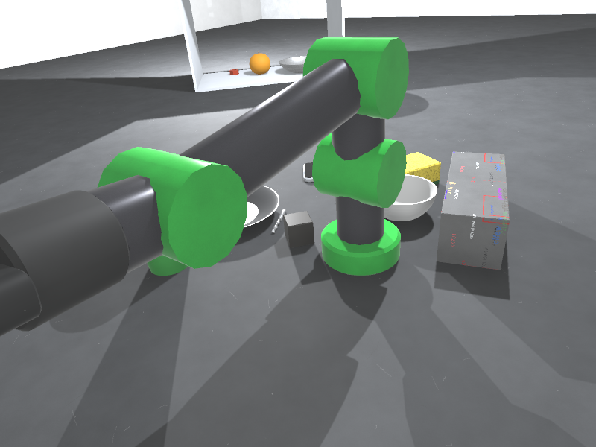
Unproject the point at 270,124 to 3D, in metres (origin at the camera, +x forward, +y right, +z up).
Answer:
(0.366, -0.024, 0.084)

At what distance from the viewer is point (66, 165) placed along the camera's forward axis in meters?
0.985

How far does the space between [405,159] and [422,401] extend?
0.899 feet

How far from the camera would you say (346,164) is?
49.0 cm

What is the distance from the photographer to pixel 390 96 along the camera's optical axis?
0.446 meters

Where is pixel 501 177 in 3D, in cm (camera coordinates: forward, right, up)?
(59.3, 27.8, 6.3)

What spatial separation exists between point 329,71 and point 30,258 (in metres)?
0.306

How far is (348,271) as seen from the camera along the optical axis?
0.542 meters

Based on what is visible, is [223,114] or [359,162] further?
[223,114]

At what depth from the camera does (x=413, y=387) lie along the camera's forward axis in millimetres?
396

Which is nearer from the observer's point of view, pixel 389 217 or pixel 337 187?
pixel 337 187

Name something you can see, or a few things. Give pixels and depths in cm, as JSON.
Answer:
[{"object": "box", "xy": [474, 211], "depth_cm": 51.9}, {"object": "cube", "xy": [299, 229], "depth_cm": 60.0}]

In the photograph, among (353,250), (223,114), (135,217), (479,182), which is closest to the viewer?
(135,217)

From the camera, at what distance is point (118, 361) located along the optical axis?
1.485 ft

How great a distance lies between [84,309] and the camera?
0.531m

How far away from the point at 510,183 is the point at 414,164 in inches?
6.47

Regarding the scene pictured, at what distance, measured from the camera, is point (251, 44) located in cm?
249.5

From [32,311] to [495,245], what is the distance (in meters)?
0.478
